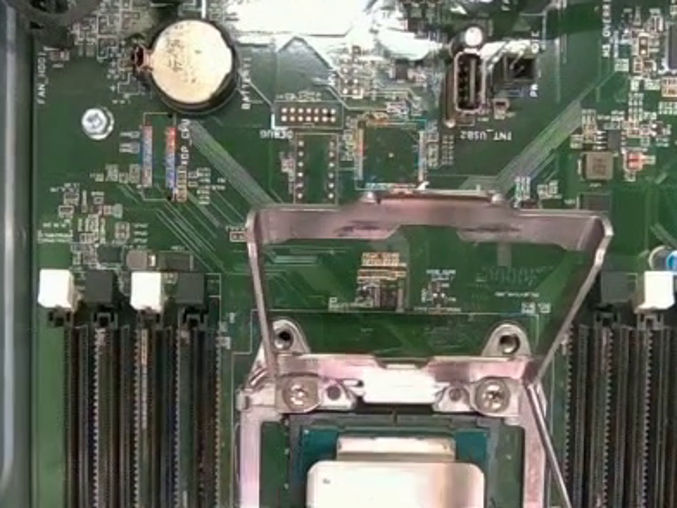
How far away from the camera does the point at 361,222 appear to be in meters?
0.170

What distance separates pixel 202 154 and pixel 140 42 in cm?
3.1

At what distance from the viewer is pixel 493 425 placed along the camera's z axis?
0.543 ft

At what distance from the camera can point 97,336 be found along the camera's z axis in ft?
0.550

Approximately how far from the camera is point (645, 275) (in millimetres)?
153

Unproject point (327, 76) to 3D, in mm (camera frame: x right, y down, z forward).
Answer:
(-3, -44, 171)

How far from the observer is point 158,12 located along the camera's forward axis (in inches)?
6.73

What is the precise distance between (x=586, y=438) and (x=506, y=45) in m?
0.100

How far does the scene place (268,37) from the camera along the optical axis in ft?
0.561

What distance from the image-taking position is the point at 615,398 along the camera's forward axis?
168 millimetres

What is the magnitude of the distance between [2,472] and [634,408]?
0.510 feet

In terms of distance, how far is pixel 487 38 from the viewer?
17.1cm

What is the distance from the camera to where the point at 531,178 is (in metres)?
0.171

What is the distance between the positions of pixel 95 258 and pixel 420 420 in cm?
9.0

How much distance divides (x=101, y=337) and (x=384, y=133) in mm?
86

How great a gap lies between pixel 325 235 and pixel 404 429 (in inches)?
2.00

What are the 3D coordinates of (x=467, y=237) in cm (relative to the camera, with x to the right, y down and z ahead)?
(3.2, -0.4, 17.1)

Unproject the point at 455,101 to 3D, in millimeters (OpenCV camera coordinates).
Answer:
(27, -35, 157)
